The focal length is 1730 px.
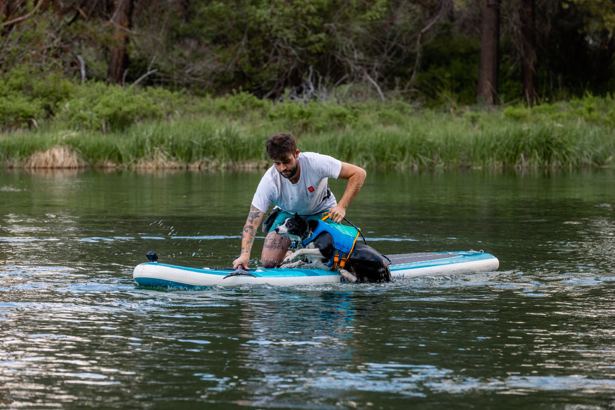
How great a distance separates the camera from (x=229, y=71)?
73.7m

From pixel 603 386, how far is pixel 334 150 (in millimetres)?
35798

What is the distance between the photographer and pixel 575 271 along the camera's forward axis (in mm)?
16187

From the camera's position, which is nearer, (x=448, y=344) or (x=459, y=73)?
(x=448, y=344)

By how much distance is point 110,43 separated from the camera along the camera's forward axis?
66.6 metres

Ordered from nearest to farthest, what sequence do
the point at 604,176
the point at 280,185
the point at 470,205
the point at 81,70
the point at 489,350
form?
1. the point at 489,350
2. the point at 280,185
3. the point at 470,205
4. the point at 604,176
5. the point at 81,70

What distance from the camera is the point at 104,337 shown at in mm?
10992

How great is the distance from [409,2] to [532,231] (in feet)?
182

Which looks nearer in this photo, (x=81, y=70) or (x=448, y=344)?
(x=448, y=344)

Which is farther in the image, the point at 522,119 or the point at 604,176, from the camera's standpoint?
the point at 522,119

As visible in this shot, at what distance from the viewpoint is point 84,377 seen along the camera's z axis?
9.23m

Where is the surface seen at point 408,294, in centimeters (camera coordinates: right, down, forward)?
(83, 74, 1431)

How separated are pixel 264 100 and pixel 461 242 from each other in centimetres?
4129

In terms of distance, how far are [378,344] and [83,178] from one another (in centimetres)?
3025

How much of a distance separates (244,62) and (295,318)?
60591mm

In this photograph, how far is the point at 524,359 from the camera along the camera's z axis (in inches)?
393

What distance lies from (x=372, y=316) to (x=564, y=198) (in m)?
19.1

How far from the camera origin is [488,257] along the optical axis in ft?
54.5

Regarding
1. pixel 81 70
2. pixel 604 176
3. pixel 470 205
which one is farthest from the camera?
pixel 81 70

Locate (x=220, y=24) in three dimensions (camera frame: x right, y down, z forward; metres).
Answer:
(-3.70, -7.70, 73.62)

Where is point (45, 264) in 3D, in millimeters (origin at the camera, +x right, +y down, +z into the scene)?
(-2523, 571, 16625)

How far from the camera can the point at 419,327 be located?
11648 millimetres

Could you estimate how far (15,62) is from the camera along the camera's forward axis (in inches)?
2405
